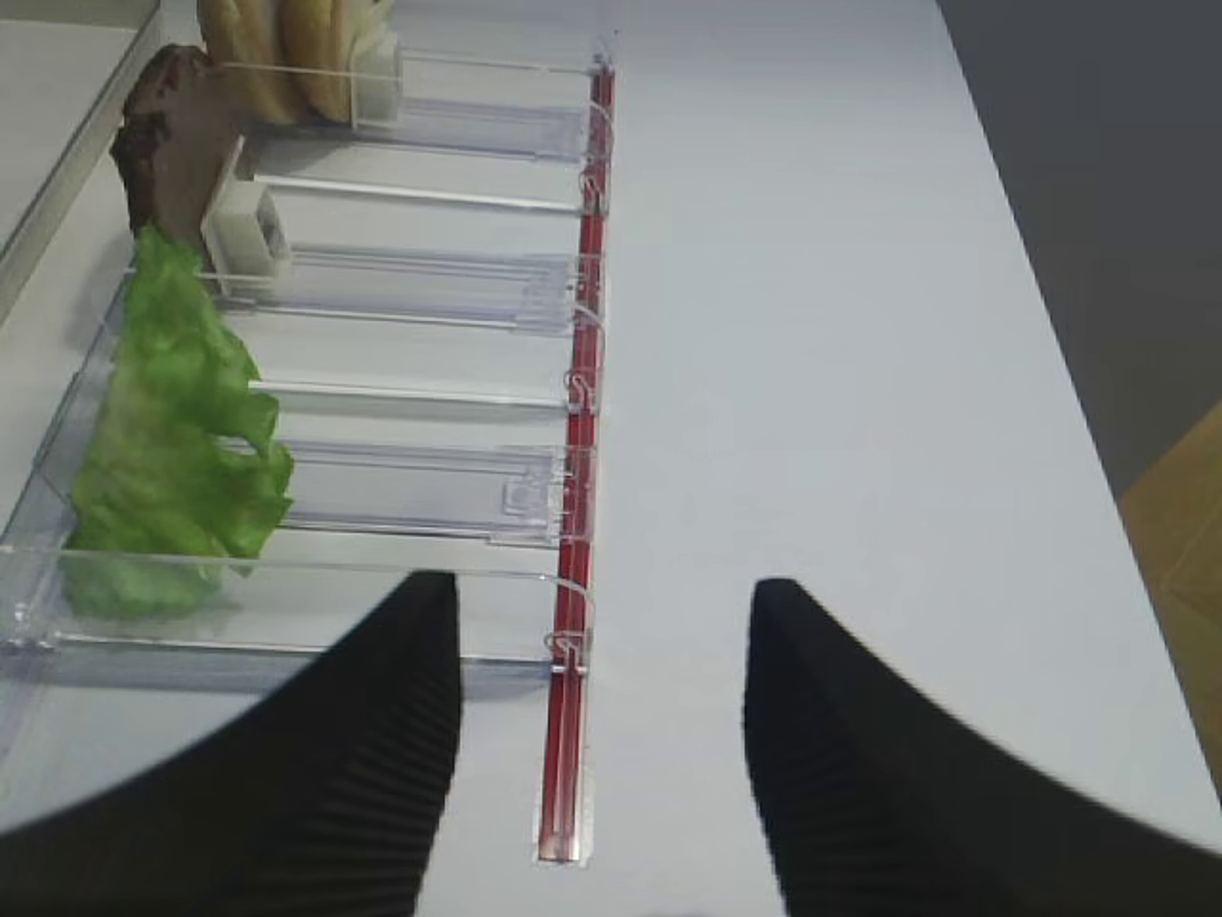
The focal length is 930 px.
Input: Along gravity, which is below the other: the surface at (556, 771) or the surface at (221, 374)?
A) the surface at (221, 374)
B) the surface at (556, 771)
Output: B
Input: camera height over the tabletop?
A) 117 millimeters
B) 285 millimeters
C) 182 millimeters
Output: B
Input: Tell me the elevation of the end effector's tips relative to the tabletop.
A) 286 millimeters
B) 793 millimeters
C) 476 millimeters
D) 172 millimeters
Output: D
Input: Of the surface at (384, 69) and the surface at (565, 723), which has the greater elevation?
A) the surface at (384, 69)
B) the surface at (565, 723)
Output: A
